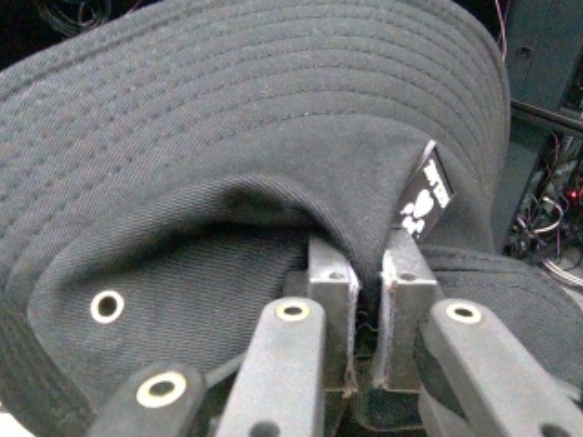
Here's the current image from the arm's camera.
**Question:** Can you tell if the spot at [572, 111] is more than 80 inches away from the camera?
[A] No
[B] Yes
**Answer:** A

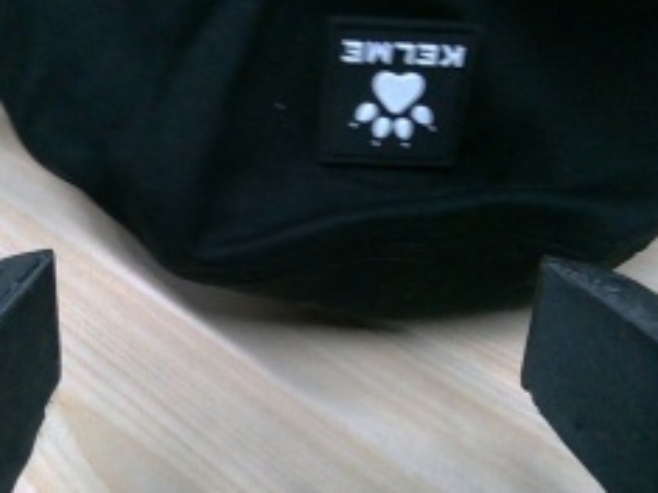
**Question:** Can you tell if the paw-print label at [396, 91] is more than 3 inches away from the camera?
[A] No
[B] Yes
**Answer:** B

